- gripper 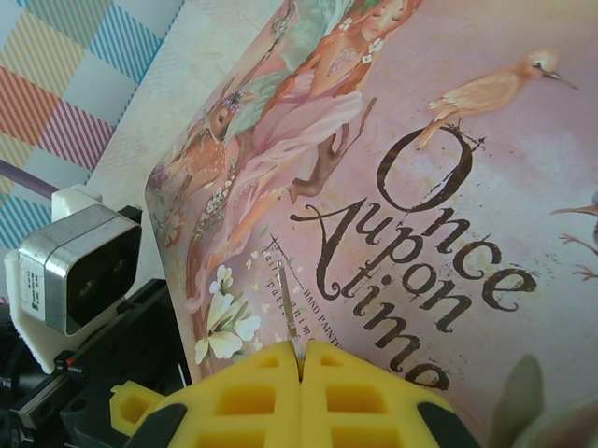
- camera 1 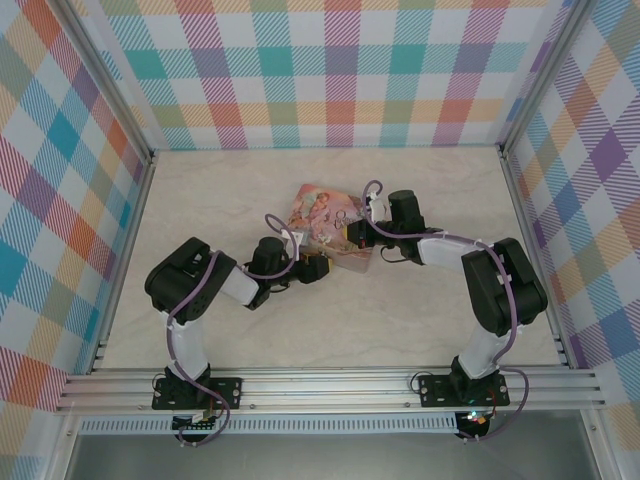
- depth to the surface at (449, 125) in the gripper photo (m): 0.10
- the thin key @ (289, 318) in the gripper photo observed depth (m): 0.11
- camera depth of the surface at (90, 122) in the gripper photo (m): 0.62
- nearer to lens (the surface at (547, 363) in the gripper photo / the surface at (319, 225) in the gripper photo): surface at (547, 363) in the gripper photo
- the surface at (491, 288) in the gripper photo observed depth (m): 0.08
